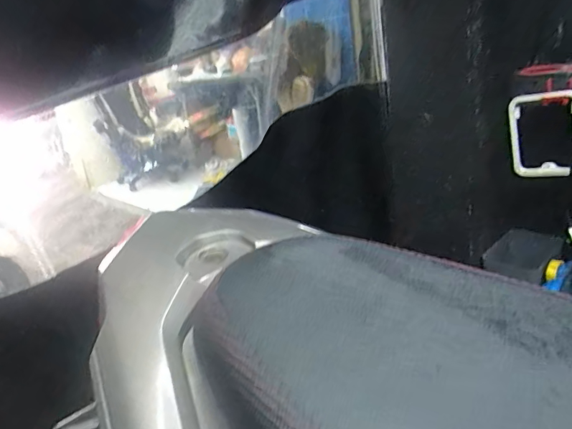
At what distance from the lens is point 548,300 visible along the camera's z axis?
0.898 feet

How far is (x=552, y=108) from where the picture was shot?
3.710 ft

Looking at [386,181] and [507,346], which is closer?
[507,346]

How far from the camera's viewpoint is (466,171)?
129.6cm

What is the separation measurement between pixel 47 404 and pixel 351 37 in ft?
6.34

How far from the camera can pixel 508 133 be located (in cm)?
124.3

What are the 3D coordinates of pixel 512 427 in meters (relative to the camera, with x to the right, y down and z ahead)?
(0.096, 0.091, 0.195)

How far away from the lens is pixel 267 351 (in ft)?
0.80

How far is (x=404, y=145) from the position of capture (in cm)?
128.5

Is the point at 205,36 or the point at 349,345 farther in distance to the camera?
the point at 205,36

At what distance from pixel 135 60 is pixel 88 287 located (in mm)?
478

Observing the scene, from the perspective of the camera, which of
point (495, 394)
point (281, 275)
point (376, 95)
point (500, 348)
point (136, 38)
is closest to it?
point (495, 394)

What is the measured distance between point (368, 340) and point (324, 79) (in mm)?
1442

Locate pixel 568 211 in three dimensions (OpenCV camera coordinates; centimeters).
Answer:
(73.3, -0.7, 120.1)

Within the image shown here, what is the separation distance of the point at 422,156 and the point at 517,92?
281 millimetres

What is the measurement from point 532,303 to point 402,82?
1.12 metres

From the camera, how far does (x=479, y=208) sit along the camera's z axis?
1352 mm

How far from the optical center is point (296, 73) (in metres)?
2.71

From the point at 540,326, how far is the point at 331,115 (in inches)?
42.35

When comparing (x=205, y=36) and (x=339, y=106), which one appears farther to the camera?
(x=339, y=106)

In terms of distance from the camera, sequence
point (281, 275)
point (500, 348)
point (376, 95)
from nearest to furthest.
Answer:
point (500, 348)
point (281, 275)
point (376, 95)

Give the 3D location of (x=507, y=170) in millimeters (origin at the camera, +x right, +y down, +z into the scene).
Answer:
(624, -125, 1291)

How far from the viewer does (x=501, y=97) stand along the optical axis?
1.26 metres
